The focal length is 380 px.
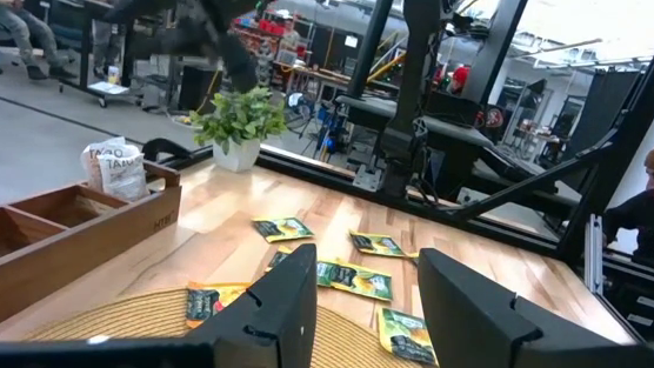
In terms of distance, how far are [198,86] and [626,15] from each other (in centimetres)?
401.4

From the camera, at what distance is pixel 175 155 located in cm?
71.3

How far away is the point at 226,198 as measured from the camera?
24.17 inches

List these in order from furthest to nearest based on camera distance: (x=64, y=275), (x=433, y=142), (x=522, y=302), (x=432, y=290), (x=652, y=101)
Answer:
(x=433, y=142), (x=652, y=101), (x=64, y=275), (x=432, y=290), (x=522, y=302)

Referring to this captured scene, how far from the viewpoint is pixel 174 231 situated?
0.483 metres

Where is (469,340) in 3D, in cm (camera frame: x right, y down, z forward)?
(2.8, 3.1, 7.4)

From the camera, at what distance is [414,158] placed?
758 mm

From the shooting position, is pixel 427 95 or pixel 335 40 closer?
pixel 427 95

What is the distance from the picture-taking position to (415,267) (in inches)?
22.50

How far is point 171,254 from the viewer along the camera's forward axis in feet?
1.428

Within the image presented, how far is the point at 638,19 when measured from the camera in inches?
132.15

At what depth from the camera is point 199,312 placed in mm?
351

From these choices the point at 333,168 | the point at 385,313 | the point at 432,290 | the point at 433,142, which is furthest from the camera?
the point at 433,142

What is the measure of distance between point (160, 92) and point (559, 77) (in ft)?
13.311

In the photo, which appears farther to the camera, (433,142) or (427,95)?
(433,142)

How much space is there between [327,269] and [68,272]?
28.2 centimetres

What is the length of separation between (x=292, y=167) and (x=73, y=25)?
13.078ft

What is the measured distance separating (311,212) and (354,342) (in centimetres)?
29.5

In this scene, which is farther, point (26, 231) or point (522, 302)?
point (26, 231)

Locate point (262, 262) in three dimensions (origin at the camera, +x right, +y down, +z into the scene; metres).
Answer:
(-0.079, 0.097, 0.469)

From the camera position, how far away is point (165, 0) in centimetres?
36.6

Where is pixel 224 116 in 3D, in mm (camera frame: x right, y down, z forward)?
(-186, -121, 698)

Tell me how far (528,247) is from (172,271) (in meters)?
0.677
